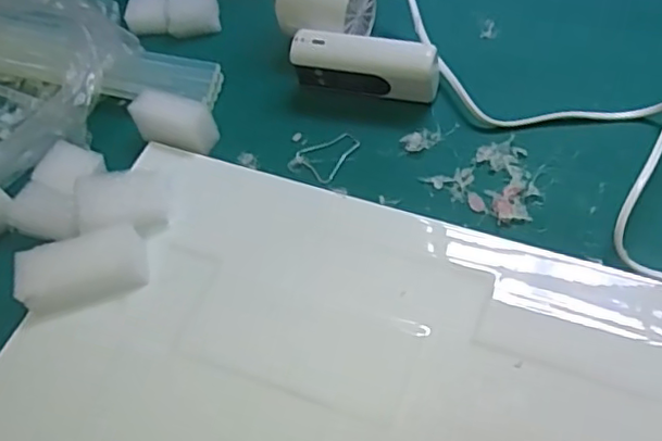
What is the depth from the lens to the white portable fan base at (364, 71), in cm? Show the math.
Edge pixels: (288, 56), (439, 75)
True size parallel to the image plane ≈ 10.3 cm
Size in the image = sqrt((439 - 288)^2 + (75 - 56)^2) = 152 px
Focal length ≈ 660 px
Depth = focal length * true size / size in the image = 660 * 10.3 / 152 = 44.7 cm
